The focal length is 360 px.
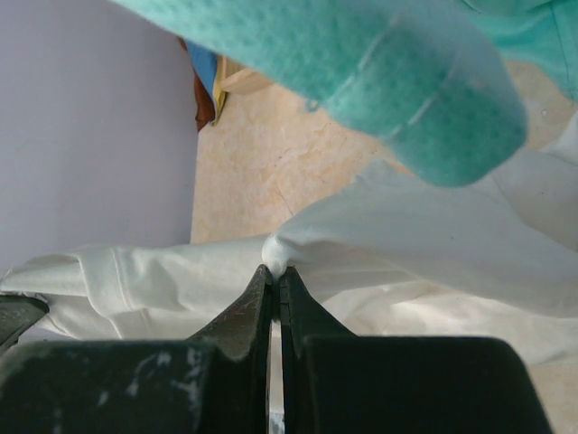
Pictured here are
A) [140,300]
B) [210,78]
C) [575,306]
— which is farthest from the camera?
[210,78]

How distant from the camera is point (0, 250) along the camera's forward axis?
712 millimetres

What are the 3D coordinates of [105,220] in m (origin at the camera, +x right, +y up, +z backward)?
(-0.424, 0.000, -0.812)

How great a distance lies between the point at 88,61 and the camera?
2.440 ft

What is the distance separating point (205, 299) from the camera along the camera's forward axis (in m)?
0.219

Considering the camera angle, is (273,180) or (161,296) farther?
(273,180)

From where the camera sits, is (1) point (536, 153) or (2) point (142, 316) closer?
(2) point (142, 316)

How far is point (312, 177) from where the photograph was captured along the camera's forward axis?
494 millimetres

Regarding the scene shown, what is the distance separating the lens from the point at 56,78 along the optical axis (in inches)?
28.22

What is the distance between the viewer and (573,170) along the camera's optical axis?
0.826 feet

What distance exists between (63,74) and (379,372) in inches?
35.13

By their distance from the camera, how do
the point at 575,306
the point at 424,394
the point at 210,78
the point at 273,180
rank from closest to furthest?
the point at 424,394, the point at 575,306, the point at 273,180, the point at 210,78

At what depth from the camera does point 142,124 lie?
0.821 m

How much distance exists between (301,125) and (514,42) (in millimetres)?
300

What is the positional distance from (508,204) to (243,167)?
468mm

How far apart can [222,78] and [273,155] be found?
0.580ft

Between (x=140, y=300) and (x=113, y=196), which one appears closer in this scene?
(x=140, y=300)

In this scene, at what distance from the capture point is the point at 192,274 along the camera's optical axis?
8.72 inches

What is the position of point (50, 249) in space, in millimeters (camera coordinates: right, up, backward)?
(-519, -63, -761)

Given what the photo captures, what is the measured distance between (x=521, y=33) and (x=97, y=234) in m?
0.841

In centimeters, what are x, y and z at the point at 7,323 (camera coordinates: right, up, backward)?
(-17.3, -6.3, -21.5)

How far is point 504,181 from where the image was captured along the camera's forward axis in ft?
0.928

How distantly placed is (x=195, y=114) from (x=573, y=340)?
33.40 inches
